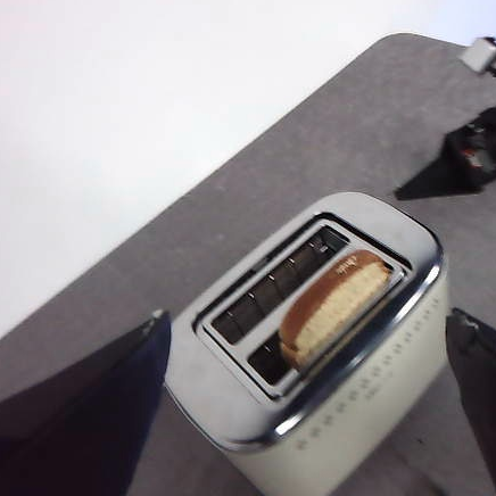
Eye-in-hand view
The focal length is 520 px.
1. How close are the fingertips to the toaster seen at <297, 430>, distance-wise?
Close to 0.273 metres.
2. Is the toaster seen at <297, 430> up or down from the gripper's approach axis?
Shift down.
